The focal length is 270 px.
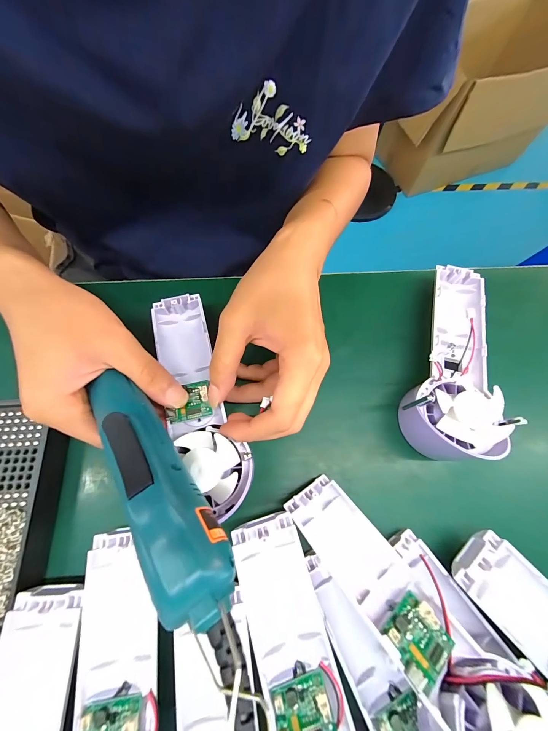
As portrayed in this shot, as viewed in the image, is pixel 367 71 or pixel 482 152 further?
pixel 482 152

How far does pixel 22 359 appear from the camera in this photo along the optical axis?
0.161 m

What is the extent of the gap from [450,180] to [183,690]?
1843 millimetres

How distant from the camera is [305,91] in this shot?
0.645 feet

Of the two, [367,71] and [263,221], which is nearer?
[367,71]

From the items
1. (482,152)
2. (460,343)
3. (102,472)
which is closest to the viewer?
(102,472)

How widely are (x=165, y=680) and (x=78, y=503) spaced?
4.88 inches

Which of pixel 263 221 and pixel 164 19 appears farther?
pixel 263 221

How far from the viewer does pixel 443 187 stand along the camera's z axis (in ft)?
4.380

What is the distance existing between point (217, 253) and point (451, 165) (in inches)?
61.61

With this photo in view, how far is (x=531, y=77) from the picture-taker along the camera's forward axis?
1048 mm

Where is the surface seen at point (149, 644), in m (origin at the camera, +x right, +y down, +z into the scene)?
(-0.075, 0.168, 0.163)

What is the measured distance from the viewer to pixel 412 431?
8.22 inches

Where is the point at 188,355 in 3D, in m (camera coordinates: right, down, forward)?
(-0.073, -0.008, 0.230)

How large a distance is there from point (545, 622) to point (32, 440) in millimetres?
375

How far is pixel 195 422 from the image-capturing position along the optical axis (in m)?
0.207

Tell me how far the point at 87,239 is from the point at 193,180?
0.157 m

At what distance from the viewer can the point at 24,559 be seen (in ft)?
0.570

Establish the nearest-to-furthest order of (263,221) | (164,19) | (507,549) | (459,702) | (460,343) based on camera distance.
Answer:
(459,702)
(164,19)
(507,549)
(460,343)
(263,221)

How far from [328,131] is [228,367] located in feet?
0.666

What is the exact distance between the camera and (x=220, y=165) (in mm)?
254

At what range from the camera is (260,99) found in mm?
208

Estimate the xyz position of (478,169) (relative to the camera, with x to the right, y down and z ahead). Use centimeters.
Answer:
(94.2, -90.0, 124.3)
